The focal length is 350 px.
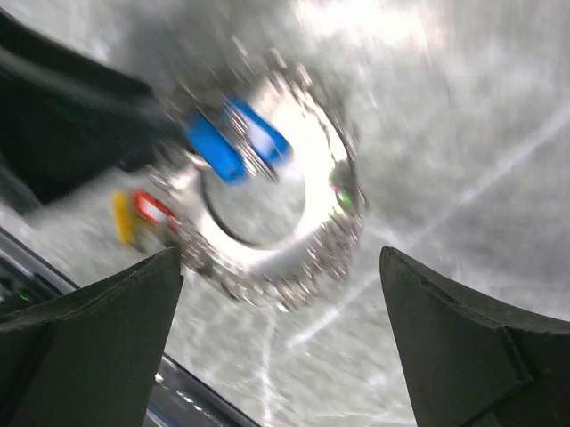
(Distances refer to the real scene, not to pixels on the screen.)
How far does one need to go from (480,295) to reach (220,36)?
19.5 centimetres

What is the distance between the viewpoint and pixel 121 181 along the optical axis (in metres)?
0.297

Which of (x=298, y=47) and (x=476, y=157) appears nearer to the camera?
(x=476, y=157)

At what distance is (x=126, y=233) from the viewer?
0.969 feet

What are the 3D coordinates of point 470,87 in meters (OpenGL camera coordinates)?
(0.079, 0.055, -0.153)

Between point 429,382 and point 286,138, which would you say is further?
point 286,138

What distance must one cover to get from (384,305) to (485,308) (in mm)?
131

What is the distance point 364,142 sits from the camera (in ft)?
0.603

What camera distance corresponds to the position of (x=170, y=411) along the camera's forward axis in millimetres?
376

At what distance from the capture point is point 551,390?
5.4 cm

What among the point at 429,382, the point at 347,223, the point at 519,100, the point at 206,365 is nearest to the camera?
the point at 429,382

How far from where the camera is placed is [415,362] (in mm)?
106

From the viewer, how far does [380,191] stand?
0.615 ft

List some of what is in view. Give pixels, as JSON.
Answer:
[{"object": "ring", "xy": [294, 258]}]

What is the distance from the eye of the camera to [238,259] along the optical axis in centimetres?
25.6

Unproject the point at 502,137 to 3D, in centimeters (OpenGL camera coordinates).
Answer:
(9.3, 3.3, -15.3)

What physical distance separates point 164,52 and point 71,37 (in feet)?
0.336

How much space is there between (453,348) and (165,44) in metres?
0.239
